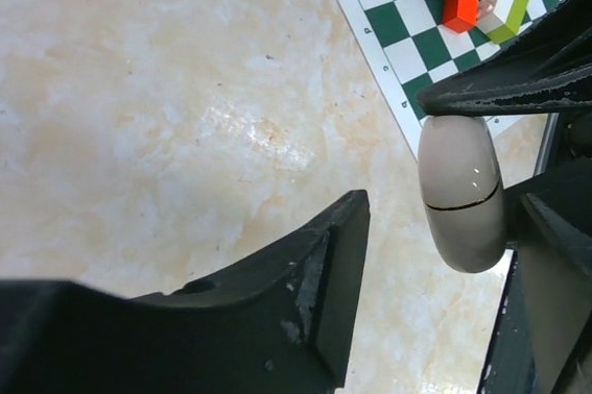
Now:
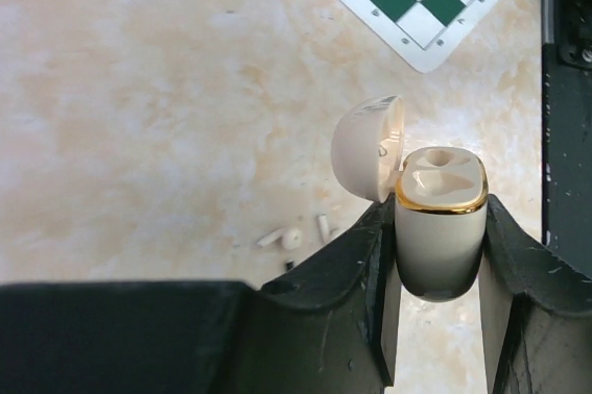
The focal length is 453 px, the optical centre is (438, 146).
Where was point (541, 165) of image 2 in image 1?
[500, 295]
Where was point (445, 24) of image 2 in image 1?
hidden
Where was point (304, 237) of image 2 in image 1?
hidden
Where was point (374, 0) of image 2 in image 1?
[406, 91]
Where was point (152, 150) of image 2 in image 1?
[136, 185]
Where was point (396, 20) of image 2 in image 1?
[420, 117]
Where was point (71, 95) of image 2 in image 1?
[65, 94]
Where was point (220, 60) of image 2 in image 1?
[242, 106]
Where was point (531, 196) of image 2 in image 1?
[485, 326]
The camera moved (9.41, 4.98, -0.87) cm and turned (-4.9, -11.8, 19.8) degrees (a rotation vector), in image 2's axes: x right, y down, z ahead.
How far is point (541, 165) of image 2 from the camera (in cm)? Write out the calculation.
In image 1: (500, 295)
Lens distortion: small
Corrected for the turn = (500, 295) rotated by (4.9, 11.8, -19.8) degrees = (638, 214)
Shift in x = 638 - 541 = 97 px
Pixels from centre = 638 - 438 = 200 px
Depth = (focal length * move right - pixels from centre * move ahead) / shift = (453 * 9.41 - 200 * (-0.87)) / 97 = (4262.73 - (-174)) / 97 = 4436.73 / 97 = 45.7 cm
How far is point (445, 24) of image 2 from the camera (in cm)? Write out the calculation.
In image 1: hidden, so can't triangulate
Depth by eye ≈ 44.9 cm
